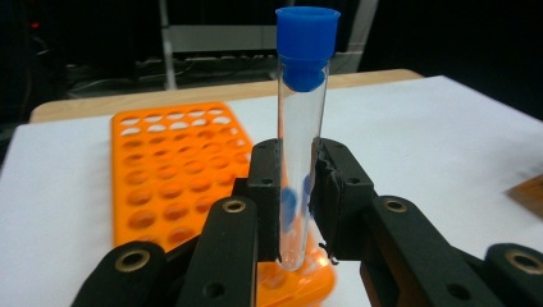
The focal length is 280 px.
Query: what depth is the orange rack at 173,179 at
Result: 226 millimetres.
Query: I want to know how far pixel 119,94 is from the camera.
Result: 1660 millimetres.
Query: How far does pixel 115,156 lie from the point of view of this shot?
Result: 239 millimetres.
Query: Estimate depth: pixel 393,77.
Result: 673 millimetres.
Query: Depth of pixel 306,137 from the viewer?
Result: 74 millimetres.
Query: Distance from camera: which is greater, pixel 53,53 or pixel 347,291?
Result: Pixel 53,53.
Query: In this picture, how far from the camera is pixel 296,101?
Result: 69 millimetres.
